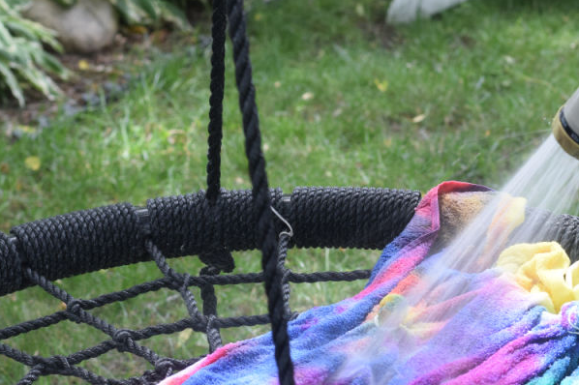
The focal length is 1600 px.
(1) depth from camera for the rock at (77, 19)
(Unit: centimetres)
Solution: 264 centimetres
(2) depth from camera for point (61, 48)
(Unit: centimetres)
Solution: 260 centimetres
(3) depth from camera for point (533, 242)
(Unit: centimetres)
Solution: 149 centimetres
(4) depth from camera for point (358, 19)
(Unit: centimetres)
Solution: 276 centimetres
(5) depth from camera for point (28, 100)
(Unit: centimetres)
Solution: 247 centimetres
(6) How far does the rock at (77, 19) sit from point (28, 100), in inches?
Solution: 9 inches
